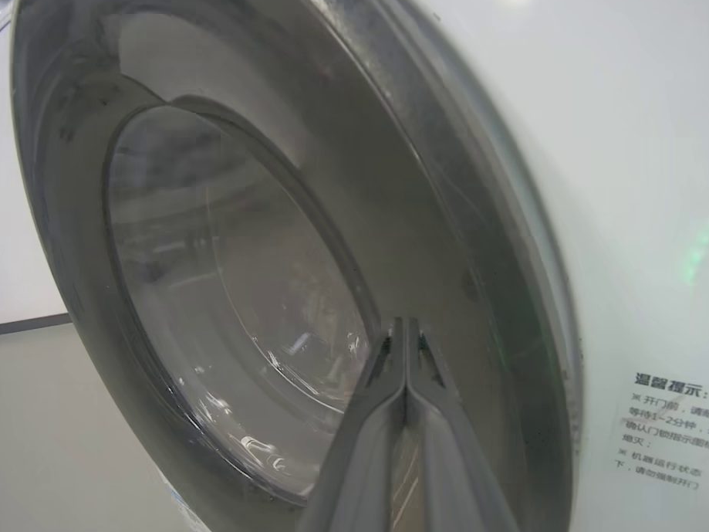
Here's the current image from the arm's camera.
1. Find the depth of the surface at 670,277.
9.5 centimeters
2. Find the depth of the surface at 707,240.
8.8 centimeters
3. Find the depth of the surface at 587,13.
8.9 centimeters
